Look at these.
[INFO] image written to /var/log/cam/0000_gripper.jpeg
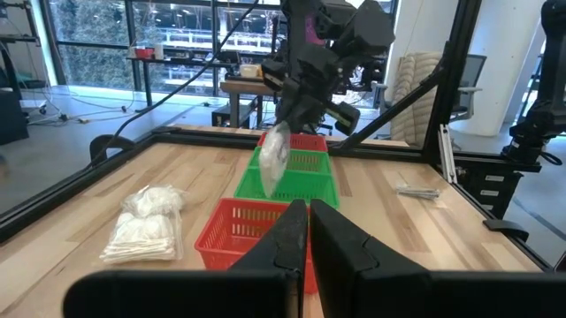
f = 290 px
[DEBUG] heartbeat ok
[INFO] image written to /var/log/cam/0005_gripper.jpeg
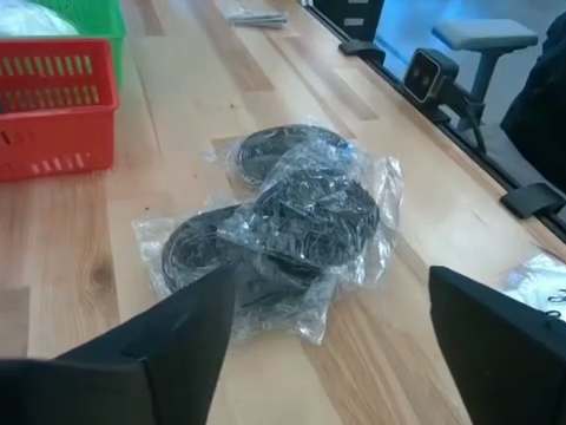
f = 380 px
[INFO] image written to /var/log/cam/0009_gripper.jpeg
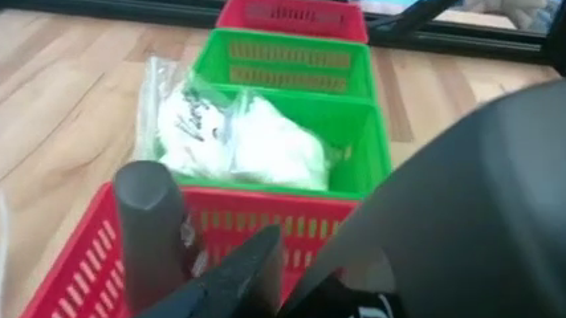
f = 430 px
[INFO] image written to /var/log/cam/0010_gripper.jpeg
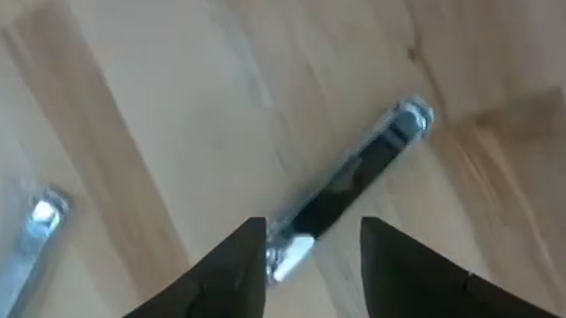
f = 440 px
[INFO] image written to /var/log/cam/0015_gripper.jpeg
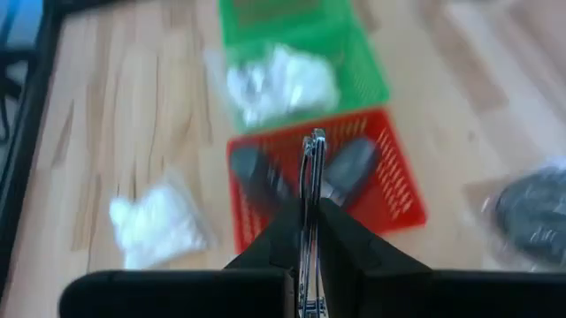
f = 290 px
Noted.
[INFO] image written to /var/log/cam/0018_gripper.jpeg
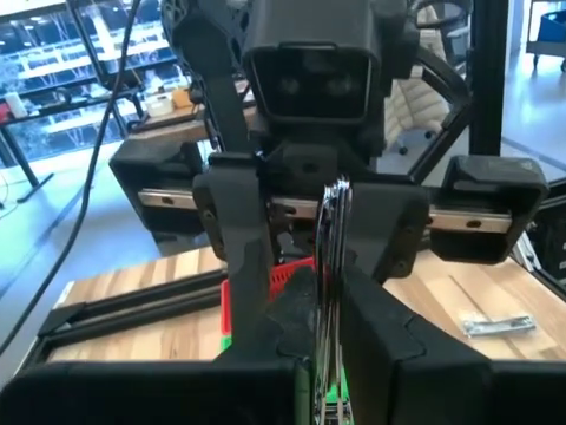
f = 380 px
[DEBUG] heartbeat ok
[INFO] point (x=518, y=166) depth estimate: 144 millimetres
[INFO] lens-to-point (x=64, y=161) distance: 4241 millimetres
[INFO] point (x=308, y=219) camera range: 178 millimetres
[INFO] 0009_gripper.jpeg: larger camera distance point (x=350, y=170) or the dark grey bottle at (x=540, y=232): Point (x=350, y=170)
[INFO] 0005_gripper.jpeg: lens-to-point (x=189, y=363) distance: 72 millimetres
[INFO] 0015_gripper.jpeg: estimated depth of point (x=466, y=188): 277 millimetres
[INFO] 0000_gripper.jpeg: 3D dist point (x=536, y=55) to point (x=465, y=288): 4857 millimetres
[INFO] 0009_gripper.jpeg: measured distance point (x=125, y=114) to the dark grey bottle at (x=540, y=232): 404 millimetres
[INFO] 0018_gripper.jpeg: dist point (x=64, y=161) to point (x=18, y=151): 417 millimetres
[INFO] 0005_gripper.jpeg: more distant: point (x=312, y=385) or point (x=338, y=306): Point (x=338, y=306)
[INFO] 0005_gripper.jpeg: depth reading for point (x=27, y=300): 214 millimetres
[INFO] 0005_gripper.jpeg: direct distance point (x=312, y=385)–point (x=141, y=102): 297 millimetres
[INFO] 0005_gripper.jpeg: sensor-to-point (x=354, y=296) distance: 237 millimetres
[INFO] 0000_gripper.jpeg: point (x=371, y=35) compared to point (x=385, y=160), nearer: Point (x=371, y=35)
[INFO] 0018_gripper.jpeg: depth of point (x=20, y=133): 4034 millimetres
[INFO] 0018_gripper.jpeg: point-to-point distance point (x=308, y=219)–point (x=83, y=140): 4606 millimetres
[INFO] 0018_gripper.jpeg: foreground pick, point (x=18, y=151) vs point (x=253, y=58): Point (x=253, y=58)
